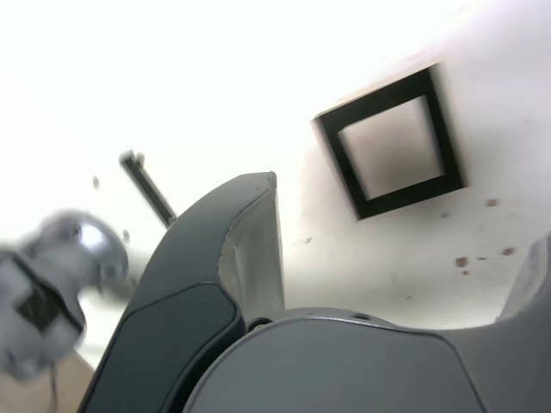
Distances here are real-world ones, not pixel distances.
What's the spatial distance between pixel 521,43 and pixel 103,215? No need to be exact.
approximately 16 in

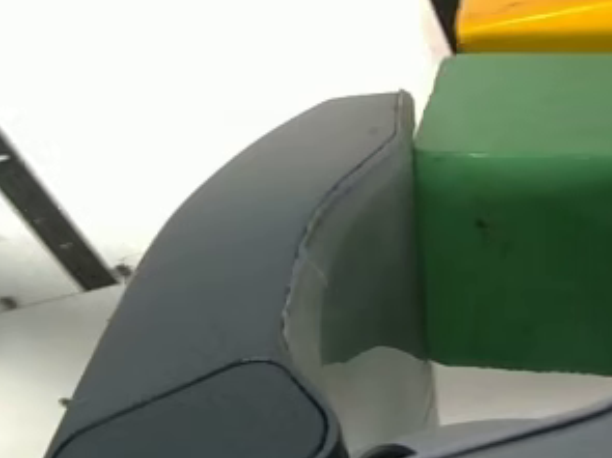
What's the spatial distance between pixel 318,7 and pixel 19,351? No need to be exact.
approximately 9 in

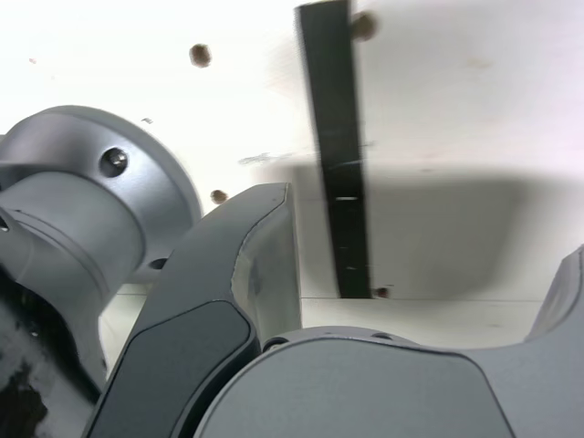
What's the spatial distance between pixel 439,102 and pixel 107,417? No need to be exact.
approximately 6 in

